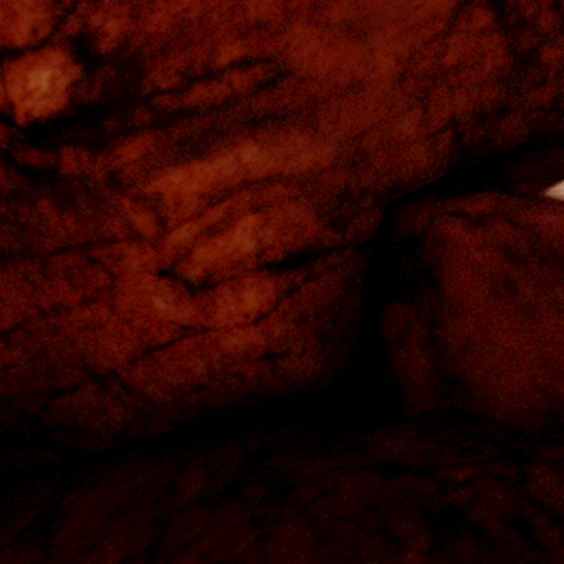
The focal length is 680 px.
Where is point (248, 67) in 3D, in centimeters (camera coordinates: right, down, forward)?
(-24, -159, 484)

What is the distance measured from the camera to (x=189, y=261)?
5.53m

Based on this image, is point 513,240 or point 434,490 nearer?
point 434,490

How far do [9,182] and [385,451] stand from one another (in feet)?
11.8

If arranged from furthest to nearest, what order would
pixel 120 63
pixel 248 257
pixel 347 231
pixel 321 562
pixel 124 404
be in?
pixel 124 404
pixel 347 231
pixel 248 257
pixel 120 63
pixel 321 562

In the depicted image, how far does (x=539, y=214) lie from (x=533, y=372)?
1145 mm

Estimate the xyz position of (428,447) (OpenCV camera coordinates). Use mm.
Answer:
(1033, 1108, 4938)

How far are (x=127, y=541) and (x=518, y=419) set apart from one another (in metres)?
2.91

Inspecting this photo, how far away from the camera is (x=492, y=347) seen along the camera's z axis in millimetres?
5036

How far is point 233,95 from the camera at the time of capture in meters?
4.87

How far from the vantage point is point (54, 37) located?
4689 mm

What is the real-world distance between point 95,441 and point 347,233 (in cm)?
309

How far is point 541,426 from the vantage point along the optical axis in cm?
480

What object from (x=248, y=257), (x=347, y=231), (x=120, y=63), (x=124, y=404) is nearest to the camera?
(x=120, y=63)

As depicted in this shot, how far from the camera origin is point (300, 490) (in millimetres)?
4894

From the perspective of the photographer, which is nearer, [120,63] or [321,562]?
[321,562]

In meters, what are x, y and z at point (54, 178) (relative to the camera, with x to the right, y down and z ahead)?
(-1.77, -0.85, 5.43)

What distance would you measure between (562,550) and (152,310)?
360 cm

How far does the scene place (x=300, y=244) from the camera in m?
5.75

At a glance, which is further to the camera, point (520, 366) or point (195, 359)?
point (195, 359)

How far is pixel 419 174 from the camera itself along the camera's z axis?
612 cm

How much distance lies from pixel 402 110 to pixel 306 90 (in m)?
0.98

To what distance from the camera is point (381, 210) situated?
6.14 metres
